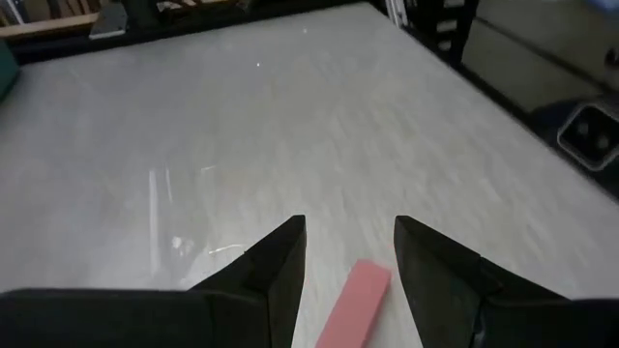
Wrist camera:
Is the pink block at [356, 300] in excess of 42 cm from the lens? No
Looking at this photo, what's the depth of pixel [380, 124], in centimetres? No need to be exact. 32 cm
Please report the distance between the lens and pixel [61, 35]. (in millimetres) 473 mm
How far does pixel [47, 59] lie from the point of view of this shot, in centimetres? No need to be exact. 45 cm
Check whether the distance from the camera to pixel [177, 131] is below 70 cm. Yes
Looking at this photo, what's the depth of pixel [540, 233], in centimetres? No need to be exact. 23 cm
